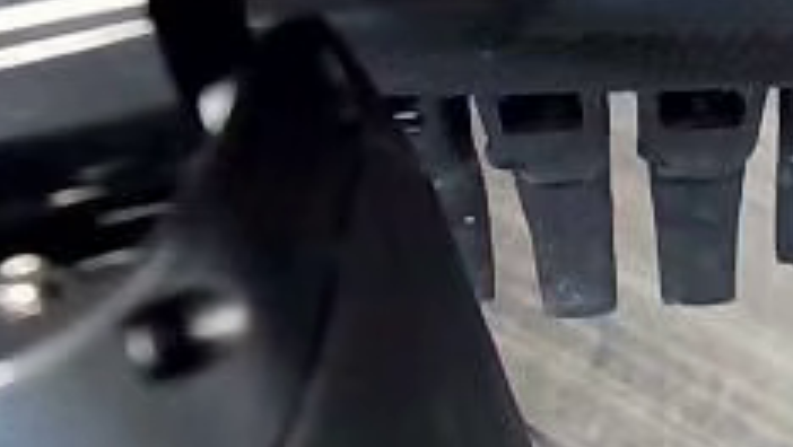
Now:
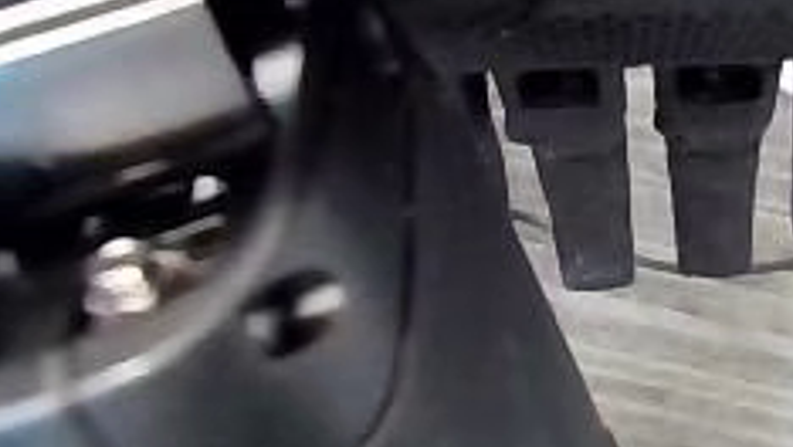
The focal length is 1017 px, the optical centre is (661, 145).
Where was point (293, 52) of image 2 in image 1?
moved
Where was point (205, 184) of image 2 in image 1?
moved
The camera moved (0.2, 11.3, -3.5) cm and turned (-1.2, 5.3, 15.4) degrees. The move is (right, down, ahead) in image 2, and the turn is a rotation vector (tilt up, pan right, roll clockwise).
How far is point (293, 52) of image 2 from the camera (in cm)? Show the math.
In image 1: it moved, so can't triangulate
Estimated depth ≈ 6.0 cm
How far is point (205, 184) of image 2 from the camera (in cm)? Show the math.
In image 1: it moved, so can't triangulate
Estimated depth ≈ 5.8 cm
